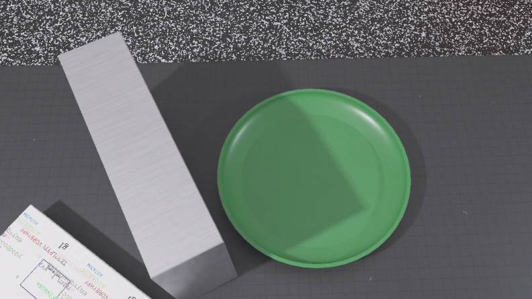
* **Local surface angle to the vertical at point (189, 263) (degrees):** 1 degree
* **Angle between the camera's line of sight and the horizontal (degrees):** 65 degrees
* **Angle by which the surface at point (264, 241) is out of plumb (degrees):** 60 degrees
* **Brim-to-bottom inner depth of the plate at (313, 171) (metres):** 0.016 m
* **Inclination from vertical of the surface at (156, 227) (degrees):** 90 degrees
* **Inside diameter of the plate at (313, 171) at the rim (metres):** 0.194 m
